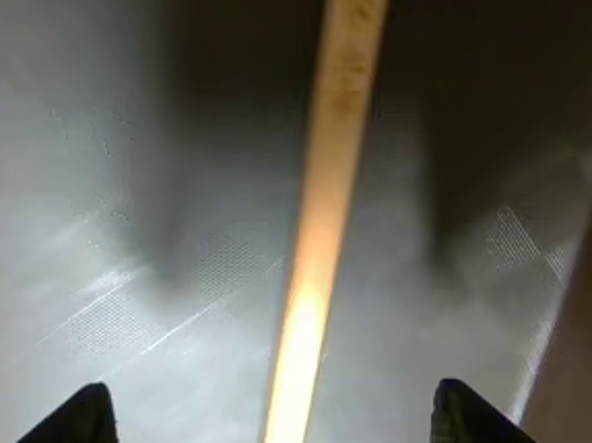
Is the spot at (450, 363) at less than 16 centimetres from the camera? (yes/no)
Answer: yes
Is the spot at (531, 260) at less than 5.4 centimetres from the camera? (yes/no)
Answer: no
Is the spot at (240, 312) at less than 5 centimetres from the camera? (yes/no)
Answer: no
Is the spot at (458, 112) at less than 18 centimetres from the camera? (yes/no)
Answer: yes
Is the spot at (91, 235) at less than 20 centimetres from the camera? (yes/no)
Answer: yes
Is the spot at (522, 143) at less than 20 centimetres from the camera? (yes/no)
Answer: yes
